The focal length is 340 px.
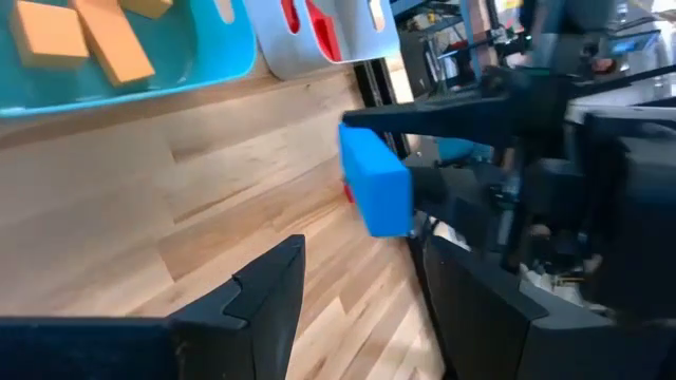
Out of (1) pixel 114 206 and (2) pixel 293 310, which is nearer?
(2) pixel 293 310

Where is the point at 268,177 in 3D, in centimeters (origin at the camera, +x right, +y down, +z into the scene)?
(-7.8, -1.7, 37.6)

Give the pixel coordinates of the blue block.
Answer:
(376,182)

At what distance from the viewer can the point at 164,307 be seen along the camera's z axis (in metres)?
0.28

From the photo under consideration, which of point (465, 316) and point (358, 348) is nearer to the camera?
point (465, 316)

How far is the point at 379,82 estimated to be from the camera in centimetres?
56.7

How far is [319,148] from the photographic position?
45.0cm

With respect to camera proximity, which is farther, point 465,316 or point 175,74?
point 175,74

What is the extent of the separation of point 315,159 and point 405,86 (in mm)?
318

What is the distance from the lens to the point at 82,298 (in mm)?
234

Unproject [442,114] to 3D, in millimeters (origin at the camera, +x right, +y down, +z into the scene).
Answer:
(52, -41, 176)

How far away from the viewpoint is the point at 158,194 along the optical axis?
0.925 feet

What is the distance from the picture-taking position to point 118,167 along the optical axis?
26.1cm

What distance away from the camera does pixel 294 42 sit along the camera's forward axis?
1.163 feet

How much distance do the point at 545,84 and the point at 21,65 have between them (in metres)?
0.31

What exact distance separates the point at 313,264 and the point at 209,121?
19.9 centimetres

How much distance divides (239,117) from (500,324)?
13.17 inches

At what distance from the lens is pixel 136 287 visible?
0.26 metres
